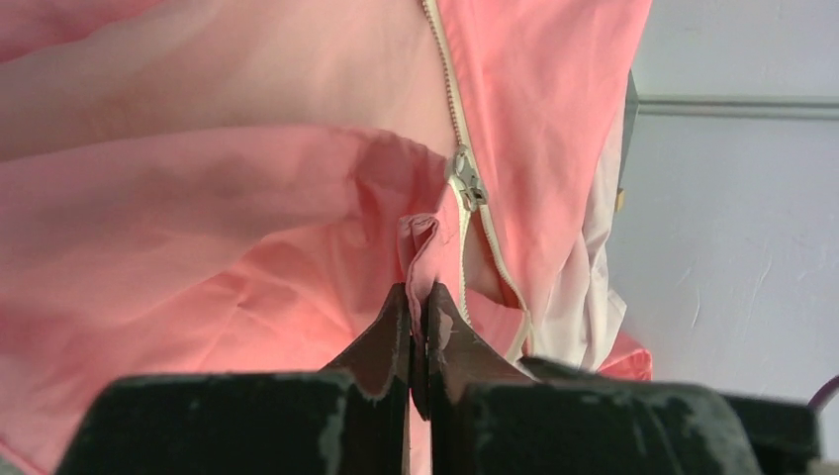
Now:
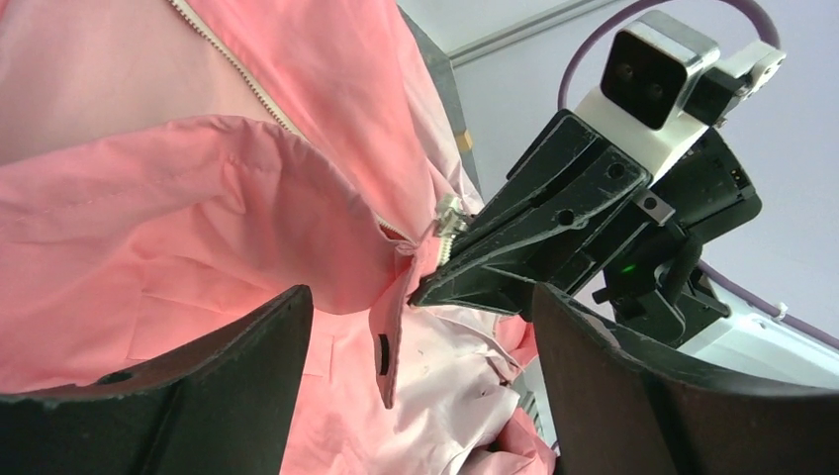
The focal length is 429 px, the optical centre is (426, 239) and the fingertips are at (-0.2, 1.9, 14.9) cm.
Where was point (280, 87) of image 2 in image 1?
[477, 99]
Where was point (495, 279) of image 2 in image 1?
out of view
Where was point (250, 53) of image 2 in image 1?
[465, 53]
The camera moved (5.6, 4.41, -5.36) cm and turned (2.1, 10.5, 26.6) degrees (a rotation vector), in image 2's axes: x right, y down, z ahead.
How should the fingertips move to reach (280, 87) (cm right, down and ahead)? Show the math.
Same point in image 1: (477, 99)
Lens distortion: small
With the camera's turn undone = (477, 99) rotated by (-2.1, -10.5, -26.6) degrees = (336, 125)
Disparity in x = 336 - 280 = 56 px
Pixels from centre = 336 - 426 = -90 px
Depth = (focal length * move right - pixels from centre * move ahead) / disparity = (429 * 5.6 - (-90) * (-5.36)) / 56 = (2402.4 - 482.4) / 56 = 1920 / 56 = 34.3 cm
Right of the camera = (x - centre x) * depth / focal length = (280 - 426) * 34.3 / 429 = -11.7 cm
Down from the camera = (y - centre y) * depth / focal length = (87 - 239) * 34.3 / 429 = -12.2 cm
Offset = (right, down, depth) - fingertips = (-11.7, -12.2, 34.3) - (-0.2, 1.9, 14.9) = (-11.5, -14.1, 19.4) cm
Would the fingertips close on that exact spot? no
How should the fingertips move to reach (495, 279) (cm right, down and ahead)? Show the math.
Same point in image 1: out of view, so can't triangulate
Depth by eye: about 21.9 cm
Right of the camera = (x - centre x) * depth / focal length = (495 - 426) * 21.9 / 429 = 3.5 cm
Down from the camera = (y - centre y) * depth / focal length = (279 - 239) * 21.9 / 429 = 2.0 cm
Offset = (right, down, depth) - fingertips = (3.5, 2.0, 21.9) - (-0.2, 1.9, 14.9) = (3.7, 0.1, 7.0) cm
Would the fingertips close on that exact spot? no
